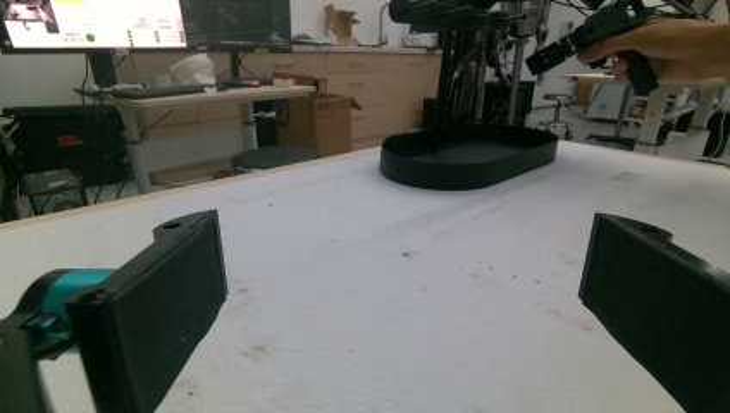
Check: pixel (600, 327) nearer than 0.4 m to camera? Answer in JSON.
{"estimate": true}
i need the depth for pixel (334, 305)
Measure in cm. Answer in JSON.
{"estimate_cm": 21.7}
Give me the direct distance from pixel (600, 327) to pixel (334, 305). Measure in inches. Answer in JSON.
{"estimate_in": 5.7}
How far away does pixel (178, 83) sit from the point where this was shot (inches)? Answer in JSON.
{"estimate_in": 68.9}
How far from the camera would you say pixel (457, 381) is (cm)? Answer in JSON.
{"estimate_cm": 16.7}
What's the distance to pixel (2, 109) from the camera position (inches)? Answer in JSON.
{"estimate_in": 92.0}
